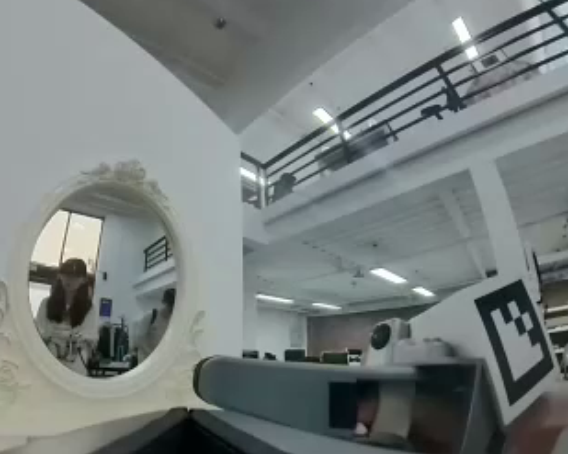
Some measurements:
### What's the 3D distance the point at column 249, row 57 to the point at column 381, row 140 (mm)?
2837 millimetres.

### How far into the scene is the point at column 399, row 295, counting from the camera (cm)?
586.8 centimetres.

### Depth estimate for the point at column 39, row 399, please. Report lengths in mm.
388 millimetres.

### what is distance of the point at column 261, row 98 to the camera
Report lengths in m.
4.529 metres.

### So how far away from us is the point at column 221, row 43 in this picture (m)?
4.369 metres.

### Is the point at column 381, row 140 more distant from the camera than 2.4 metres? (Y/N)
Y.

